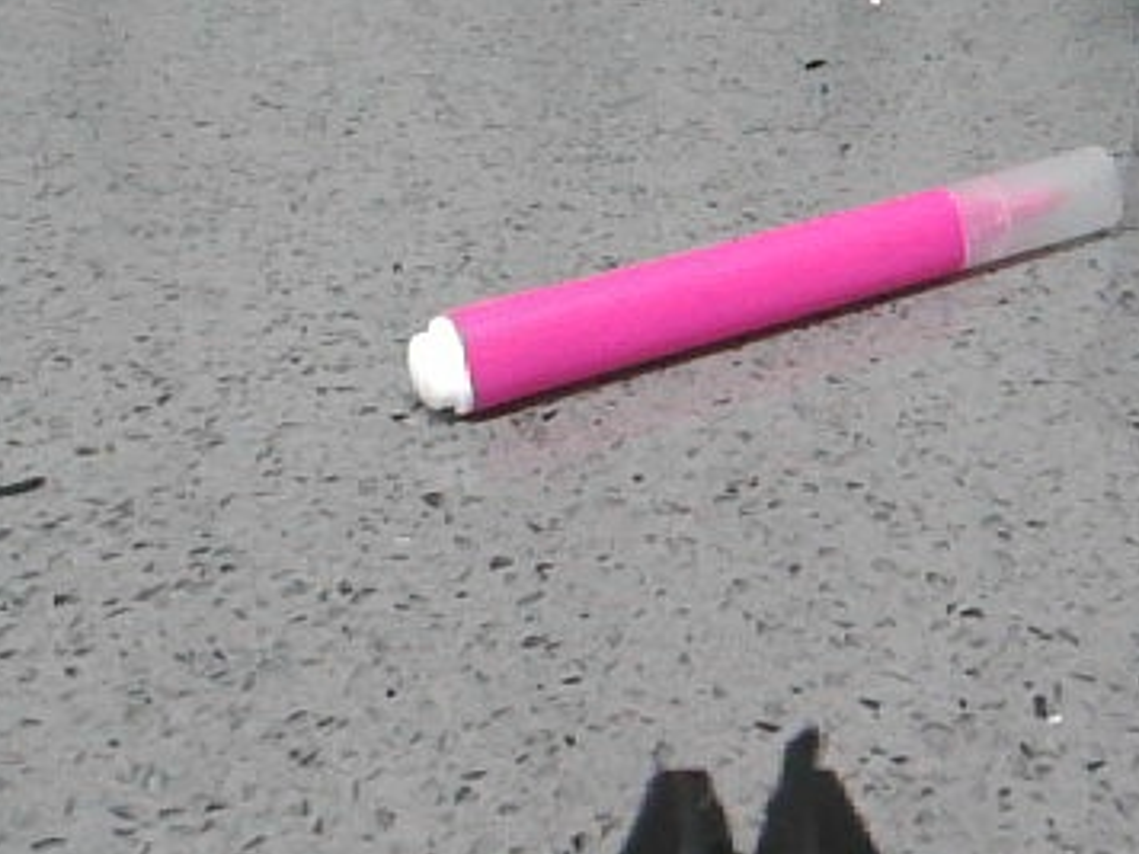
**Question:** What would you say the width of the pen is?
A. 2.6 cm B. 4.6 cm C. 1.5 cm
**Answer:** C

